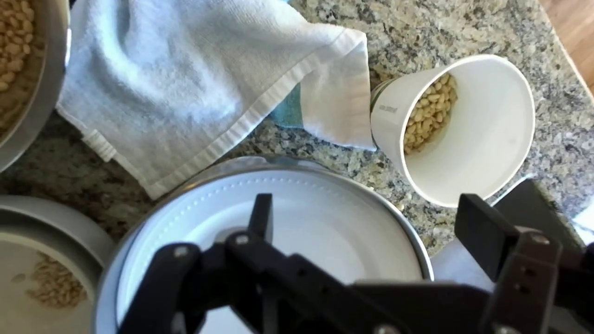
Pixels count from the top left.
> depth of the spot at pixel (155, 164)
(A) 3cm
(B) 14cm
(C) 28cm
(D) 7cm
(C) 28cm
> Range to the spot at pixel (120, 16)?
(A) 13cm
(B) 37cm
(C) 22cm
(C) 22cm
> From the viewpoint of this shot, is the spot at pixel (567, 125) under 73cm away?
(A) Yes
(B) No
(A) Yes
